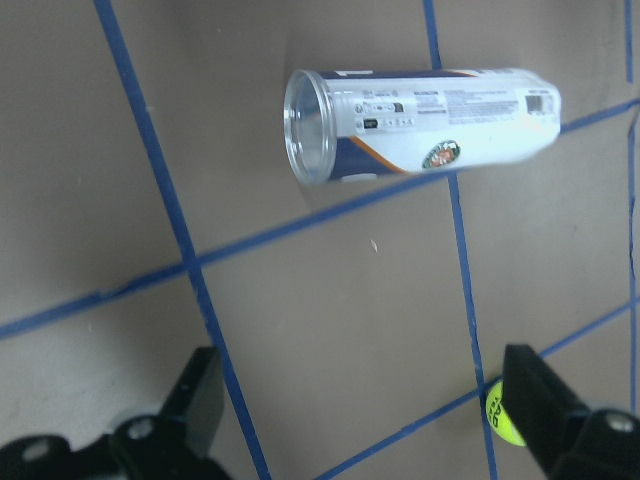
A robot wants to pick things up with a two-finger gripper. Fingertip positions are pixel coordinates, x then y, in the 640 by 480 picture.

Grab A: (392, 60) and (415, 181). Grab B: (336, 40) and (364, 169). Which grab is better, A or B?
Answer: A

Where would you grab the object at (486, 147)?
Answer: [[432, 180], [435, 59]]

